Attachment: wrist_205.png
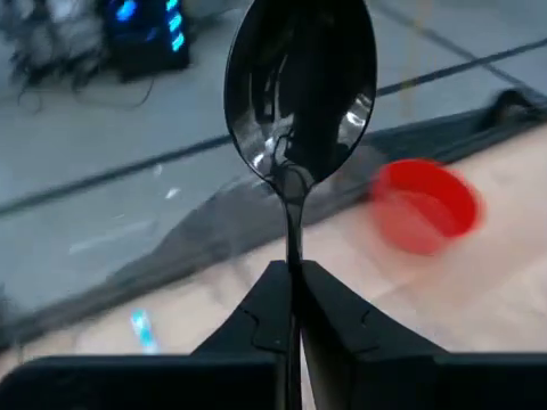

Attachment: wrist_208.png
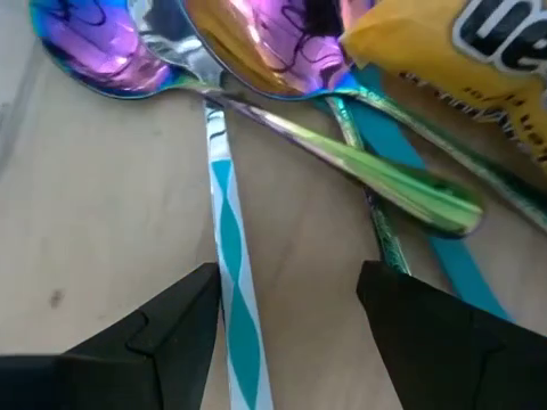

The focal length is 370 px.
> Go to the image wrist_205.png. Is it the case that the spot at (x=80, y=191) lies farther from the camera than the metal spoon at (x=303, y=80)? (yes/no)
yes
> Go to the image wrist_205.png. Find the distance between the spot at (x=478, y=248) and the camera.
433 mm
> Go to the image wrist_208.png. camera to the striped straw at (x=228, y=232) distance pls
99 mm
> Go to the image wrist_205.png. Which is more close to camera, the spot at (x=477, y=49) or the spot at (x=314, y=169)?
the spot at (x=314, y=169)
